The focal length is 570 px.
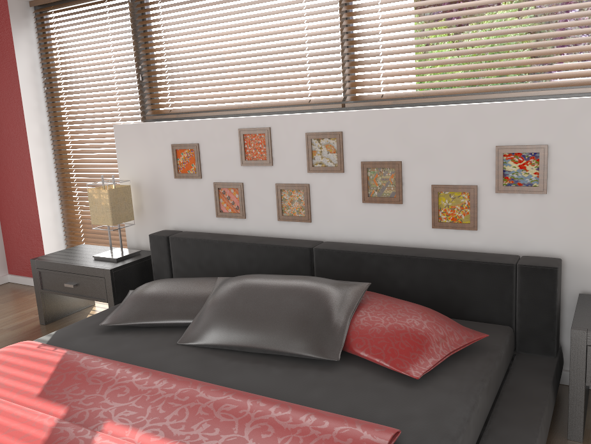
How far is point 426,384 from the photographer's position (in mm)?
1886

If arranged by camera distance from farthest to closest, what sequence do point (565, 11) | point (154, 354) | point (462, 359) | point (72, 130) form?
point (72, 130)
point (565, 11)
point (154, 354)
point (462, 359)

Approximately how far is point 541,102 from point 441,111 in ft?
1.32

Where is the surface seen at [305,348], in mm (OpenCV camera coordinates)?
(37, 463, 2084)

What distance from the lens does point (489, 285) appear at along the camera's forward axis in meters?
2.35

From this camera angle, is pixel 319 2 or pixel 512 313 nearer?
pixel 512 313

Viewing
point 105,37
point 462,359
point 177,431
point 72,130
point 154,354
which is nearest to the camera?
point 177,431

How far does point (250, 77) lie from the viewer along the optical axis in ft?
10.9

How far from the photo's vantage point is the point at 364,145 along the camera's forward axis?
270cm

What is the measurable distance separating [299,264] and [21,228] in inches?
104

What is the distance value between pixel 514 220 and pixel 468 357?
692 millimetres

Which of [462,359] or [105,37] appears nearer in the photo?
[462,359]

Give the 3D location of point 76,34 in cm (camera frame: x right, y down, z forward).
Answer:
(-152, -130, 388)

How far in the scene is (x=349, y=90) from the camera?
118 inches

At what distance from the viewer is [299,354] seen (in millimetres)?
2085

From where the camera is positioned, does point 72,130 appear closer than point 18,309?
No

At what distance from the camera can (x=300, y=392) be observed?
1.88 meters

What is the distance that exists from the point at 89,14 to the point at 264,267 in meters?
2.24

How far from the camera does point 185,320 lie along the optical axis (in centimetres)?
246

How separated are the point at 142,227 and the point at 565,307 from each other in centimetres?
241

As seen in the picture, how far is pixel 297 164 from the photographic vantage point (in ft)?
9.51

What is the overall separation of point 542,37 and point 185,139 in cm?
189

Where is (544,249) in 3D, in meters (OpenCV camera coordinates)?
(1.04, 0.12, 2.40)
